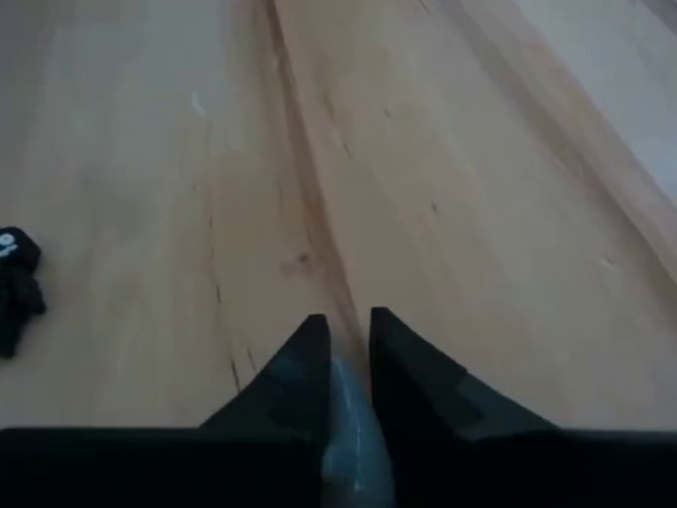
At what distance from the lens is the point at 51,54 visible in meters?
0.14

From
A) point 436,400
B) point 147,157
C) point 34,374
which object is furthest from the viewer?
point 147,157

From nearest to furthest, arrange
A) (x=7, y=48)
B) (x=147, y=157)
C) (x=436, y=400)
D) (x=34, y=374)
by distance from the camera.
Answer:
1. (x=436, y=400)
2. (x=34, y=374)
3. (x=147, y=157)
4. (x=7, y=48)

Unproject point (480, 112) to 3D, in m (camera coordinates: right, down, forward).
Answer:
(0.040, -0.040, 0.134)

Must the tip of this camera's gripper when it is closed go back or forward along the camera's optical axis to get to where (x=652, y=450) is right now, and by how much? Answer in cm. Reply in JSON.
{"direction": "back", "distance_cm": 7.2}

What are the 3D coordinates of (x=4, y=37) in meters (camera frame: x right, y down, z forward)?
(-0.116, -0.075, 0.150)

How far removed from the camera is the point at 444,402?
67 mm

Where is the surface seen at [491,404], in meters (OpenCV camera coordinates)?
(0.021, 0.021, 0.067)

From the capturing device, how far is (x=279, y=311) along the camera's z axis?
10.6 centimetres

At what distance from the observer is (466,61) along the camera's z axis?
144 mm

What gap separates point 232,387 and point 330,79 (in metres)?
0.09

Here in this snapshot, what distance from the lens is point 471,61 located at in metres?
0.14

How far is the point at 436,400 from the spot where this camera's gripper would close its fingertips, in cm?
4.4

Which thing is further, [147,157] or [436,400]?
[147,157]

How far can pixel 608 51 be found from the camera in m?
0.14

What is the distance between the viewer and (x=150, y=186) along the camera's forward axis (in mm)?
121

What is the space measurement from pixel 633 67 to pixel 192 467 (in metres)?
0.16

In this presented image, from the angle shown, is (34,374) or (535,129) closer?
(34,374)

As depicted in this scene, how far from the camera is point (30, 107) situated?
13.4cm

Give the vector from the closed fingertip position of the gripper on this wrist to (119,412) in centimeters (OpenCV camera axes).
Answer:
(-4.8, 1.5, -1.5)

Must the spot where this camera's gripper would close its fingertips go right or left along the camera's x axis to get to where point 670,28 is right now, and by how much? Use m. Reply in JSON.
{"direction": "right", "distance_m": 0.100}

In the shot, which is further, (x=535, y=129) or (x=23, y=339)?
(x=535, y=129)

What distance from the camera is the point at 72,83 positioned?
139 millimetres

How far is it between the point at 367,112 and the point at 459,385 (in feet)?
0.28

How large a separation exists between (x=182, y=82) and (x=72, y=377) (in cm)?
9.1

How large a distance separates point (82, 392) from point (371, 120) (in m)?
0.10
